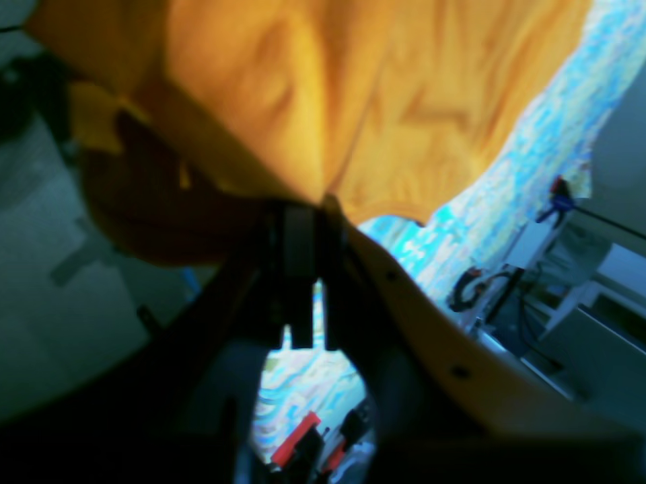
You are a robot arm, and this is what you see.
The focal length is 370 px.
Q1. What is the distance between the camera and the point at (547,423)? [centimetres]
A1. Maybe 5.1 cm.

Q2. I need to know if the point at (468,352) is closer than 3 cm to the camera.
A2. No

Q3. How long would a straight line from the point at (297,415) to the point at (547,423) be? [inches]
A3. Close to 11.9 in.

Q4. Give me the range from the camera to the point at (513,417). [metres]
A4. It's about 0.052 m away.

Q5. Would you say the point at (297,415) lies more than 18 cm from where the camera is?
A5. Yes

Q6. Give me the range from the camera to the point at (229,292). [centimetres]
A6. Around 7.7 cm.

